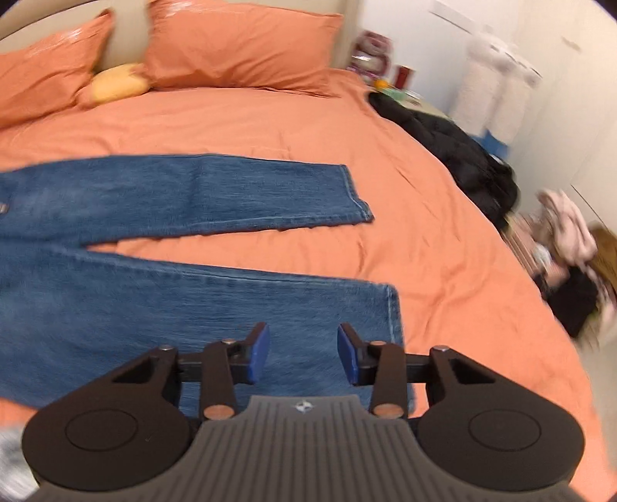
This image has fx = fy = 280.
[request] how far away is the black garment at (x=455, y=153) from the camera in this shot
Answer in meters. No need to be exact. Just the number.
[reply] 0.91
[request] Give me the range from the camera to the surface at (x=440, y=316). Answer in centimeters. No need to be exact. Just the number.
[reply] 35
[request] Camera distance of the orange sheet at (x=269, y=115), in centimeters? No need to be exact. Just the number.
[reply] 63
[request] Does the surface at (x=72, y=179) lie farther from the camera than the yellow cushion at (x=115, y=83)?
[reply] no
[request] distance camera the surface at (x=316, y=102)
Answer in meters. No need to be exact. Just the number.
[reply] 0.75
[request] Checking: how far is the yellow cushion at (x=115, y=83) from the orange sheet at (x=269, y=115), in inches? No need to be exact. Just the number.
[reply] 21
